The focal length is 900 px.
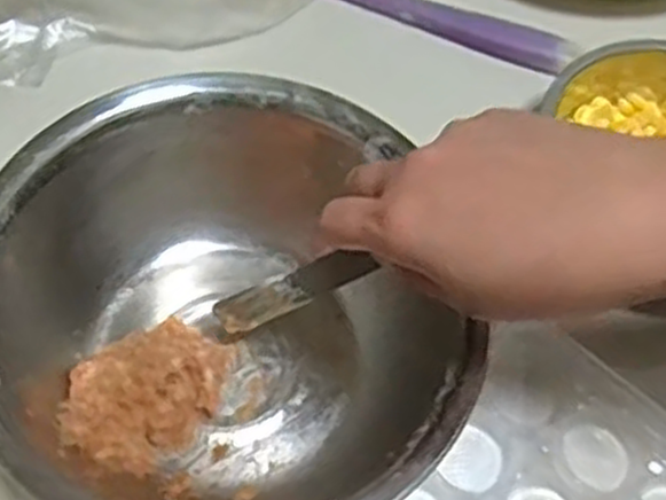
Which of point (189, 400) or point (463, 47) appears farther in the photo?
point (463, 47)

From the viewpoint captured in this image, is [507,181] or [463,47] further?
[463,47]

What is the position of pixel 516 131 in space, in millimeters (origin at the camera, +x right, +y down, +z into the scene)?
(60, -39, 300)

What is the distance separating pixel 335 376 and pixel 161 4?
0.23 m

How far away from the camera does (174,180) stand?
17.32 inches

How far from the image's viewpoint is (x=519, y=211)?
283 millimetres

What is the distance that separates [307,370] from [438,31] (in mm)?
237

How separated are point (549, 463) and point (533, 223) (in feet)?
0.59

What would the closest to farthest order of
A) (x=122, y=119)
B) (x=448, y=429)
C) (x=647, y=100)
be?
(x=448, y=429)
(x=122, y=119)
(x=647, y=100)

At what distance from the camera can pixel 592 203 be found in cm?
27.5

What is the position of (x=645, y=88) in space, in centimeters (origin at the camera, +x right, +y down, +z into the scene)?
(17.7, -9.1, 52.5)

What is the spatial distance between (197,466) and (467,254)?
18.8cm

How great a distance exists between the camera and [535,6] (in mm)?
574

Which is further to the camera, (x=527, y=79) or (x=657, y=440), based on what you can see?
(x=527, y=79)

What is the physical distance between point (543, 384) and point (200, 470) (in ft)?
0.56

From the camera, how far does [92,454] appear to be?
389 millimetres

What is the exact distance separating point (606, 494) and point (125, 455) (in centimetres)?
22.0

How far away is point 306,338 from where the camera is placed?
451mm

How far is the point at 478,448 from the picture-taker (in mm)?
433

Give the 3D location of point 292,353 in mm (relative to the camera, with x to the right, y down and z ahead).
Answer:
(-20, 52, 446)

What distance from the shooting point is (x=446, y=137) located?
0.32m

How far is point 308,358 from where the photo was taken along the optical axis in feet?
1.46

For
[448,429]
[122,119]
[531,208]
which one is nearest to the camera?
[531,208]
